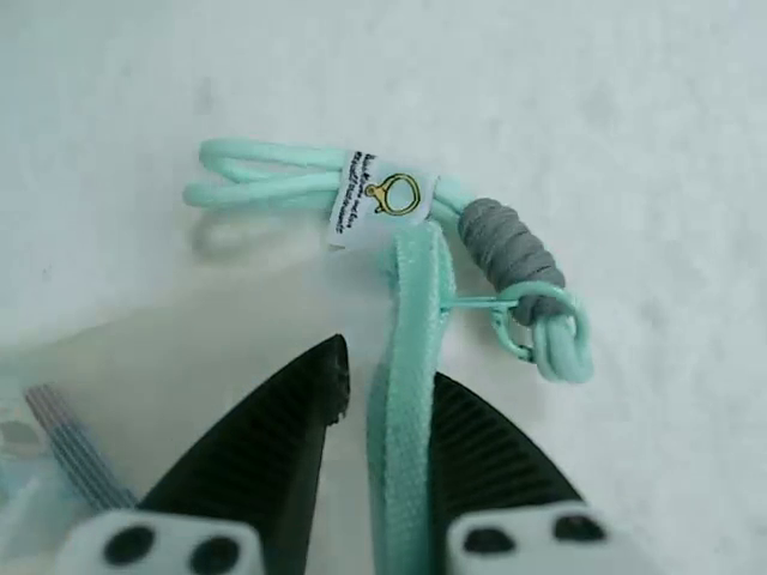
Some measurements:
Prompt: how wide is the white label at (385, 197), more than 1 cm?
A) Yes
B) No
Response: A

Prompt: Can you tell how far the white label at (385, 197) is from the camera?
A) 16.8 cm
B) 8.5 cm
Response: A

